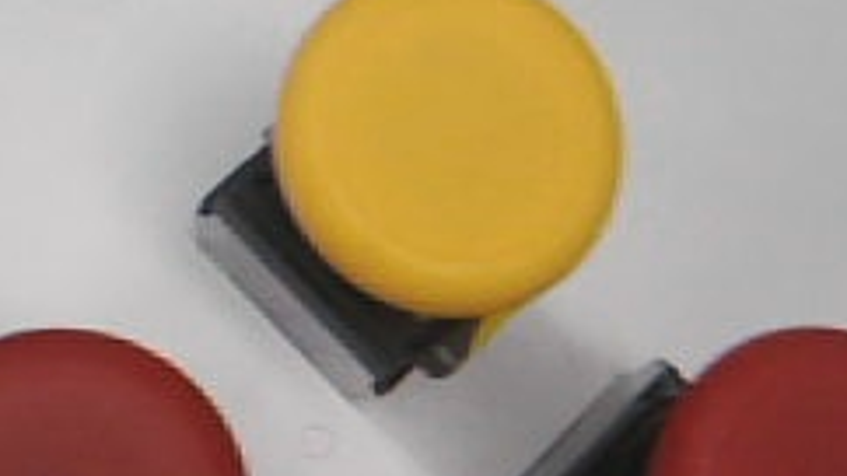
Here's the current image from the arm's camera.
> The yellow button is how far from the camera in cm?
That's 18.3cm.
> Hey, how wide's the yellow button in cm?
Something like 3.8cm.
